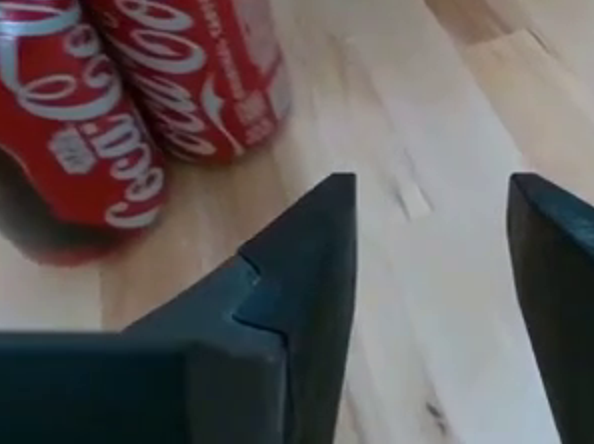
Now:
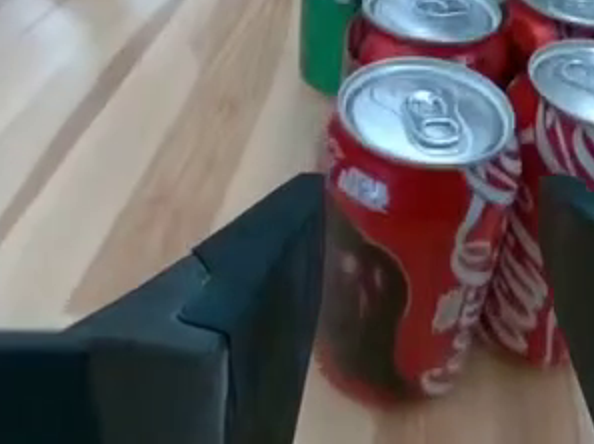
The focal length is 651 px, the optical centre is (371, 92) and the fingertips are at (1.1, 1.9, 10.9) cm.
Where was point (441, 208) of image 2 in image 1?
out of view
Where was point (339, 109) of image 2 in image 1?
out of view
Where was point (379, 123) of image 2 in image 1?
out of view
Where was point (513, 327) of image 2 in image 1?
[188, 135]
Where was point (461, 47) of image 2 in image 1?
out of view
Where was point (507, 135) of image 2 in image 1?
out of view
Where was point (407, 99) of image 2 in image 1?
out of view
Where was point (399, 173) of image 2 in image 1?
out of view
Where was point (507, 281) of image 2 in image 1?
[154, 99]
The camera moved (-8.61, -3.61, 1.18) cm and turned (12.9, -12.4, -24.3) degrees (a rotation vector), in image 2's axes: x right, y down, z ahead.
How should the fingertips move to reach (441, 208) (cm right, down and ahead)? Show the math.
Same point in image 1: out of view, so can't triangulate
Estimated depth ≈ 18.4 cm
Right of the camera = (x - centre x) * depth / focal length = (441 - 371) * 18.4 / 651 = 2.0 cm
Down from the camera = (y - centre y) * depth / focal length = (208 - 92) * 18.4 / 651 = 3.3 cm
From the fingertips = (right, down, depth) - fingertips = (2.0, 3.3, 18.4) - (1.1, 1.9, 10.9) = (0.9, 1.4, 7.5) cm
If I closed now, would that point be between the fingertips? no
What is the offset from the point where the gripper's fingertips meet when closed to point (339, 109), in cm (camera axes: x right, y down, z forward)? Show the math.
Same point in image 1: out of view, so can't triangulate
Estimated depth ≈ 19.9 cm
Right of the camera = (x - centre x) * depth / focal length = (339 - 371) * 19.9 / 651 = -1.0 cm
Down from the camera = (y - centre y) * depth / focal length = (109 - 92) * 19.9 / 651 = 0.5 cm
From the fingertips = (right, down, depth) - fingertips = (-1.0, 0.5, 19.9) - (1.1, 1.9, 10.9) = (-2.1, -1.4, 9.0) cm
If I closed now, would that point be between the fingertips? no
